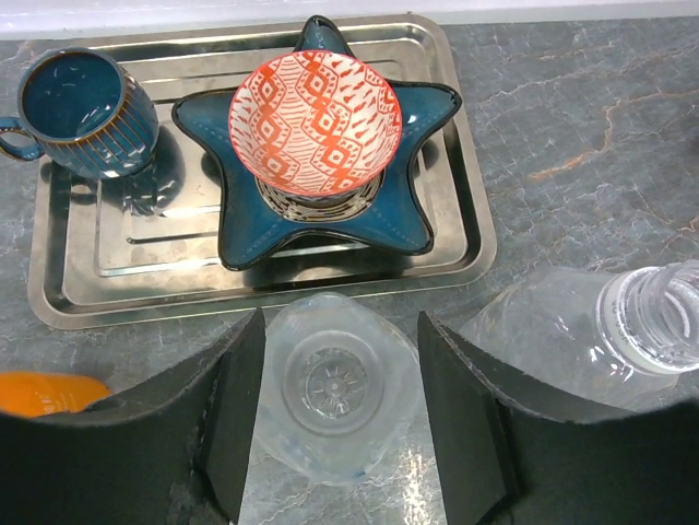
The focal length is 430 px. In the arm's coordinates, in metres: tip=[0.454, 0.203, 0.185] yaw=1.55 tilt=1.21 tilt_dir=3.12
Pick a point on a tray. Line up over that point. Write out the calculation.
Tray: at (125, 246)
Where the gripper would land: (342, 371)
Offset right in the picture ≈ -0.168 m
Offset up in the picture ≈ 0.094 m
Picture right, in the arm's axes = (cos(yaw), sin(yaw)) = (cos(1.55), sin(1.55)) = (0.021, 1.000)
Picture up, in the arm's axes = (-sin(yaw), cos(yaw)) = (-1.000, 0.021)
Move = offset right × picture right + offset up × picture up = -0.168 × (0.021, 1.000) + 0.094 × (-1.000, 0.021) = (-0.098, -0.166) m
Target = tip + move = (0.454, 0.203) + (-0.098, -0.166) = (0.356, 0.037) m
Length of the move = √((-0.098)² + (-0.166)²) = 0.193 m
Already lined up (within 0.02 m)? 0.193 ≥ 0.02, so no
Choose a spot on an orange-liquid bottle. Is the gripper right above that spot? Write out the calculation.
Orange-liquid bottle: at (30, 394)
Where the gripper would land: (342, 371)
Offset right in the picture ≈ -0.163 m
Offset up in the picture ≈ -0.019 m
Picture right, in the arm's axes = (cos(yaw), sin(yaw)) = (cos(1.55), sin(1.55)) = (0.021, 1.000)
Picture up, in the arm's axes = (-sin(yaw), cos(yaw)) = (-1.000, 0.021)
Move = offset right × picture right + offset up × picture up = -0.163 × (0.021, 1.000) + (-0.019) × (-1.000, 0.021) = (0.016, -0.163) m
Target = tip + move = (0.454, 0.203) + (0.016, -0.163) = (0.470, 0.040) m
Length of the move = √(0.016² + (-0.163)²) = 0.164 m
Lined up (within 0.02 m)? 0.164 ≥ 0.02, so no
